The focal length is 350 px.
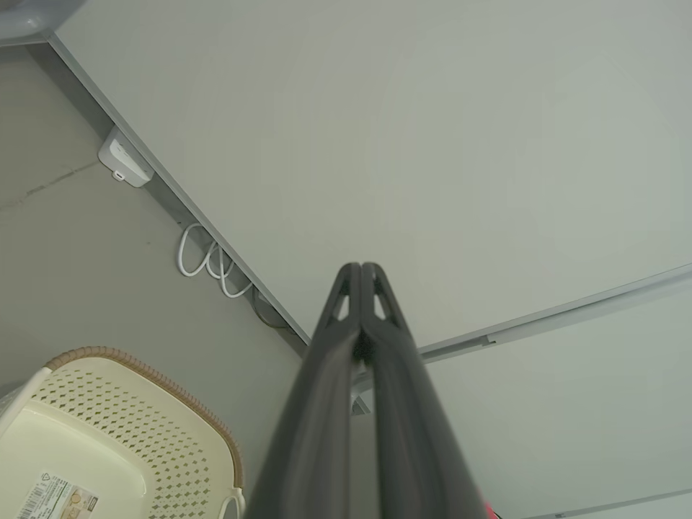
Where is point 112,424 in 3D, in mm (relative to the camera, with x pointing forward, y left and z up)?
(469, 301, -213)

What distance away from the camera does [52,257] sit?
523 millimetres

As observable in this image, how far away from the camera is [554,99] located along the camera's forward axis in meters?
0.54

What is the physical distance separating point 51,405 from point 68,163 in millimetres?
387

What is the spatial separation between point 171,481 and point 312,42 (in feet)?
2.19

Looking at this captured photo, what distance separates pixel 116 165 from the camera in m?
0.66

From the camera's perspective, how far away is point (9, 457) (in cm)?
39.6

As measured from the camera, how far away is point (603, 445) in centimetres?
111.5

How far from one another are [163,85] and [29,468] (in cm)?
55.7

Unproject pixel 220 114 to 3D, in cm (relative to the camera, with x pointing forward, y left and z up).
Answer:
(60.5, 21.5, 24.9)

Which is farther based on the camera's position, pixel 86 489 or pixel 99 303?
pixel 99 303

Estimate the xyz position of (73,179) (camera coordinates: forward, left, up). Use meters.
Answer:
(0.592, 0.449, 0.132)

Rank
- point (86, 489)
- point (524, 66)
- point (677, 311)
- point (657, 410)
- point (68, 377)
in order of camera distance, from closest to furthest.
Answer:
point (68, 377)
point (86, 489)
point (524, 66)
point (677, 311)
point (657, 410)

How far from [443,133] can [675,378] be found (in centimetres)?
97.1

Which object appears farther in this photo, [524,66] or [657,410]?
[657,410]

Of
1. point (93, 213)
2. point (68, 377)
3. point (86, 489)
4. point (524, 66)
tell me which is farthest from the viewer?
point (93, 213)

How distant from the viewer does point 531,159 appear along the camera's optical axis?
601 millimetres

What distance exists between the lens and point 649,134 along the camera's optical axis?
1.810 ft

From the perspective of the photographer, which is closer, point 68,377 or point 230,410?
point 68,377

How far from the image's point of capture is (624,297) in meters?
0.77

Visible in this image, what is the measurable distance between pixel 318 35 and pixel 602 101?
1.531ft

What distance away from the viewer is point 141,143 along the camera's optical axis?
0.65m

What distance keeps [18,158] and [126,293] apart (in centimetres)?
24.9
